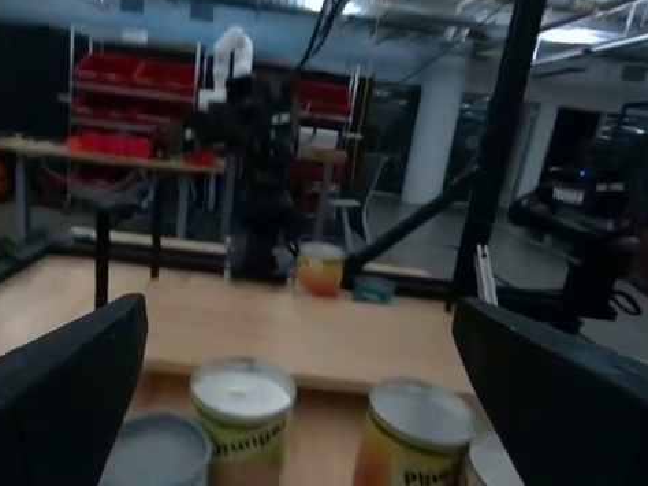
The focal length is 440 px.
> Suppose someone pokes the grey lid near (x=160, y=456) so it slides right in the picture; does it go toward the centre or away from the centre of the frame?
Toward the centre.
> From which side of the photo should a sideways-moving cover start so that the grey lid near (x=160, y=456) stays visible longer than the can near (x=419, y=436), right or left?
Right.
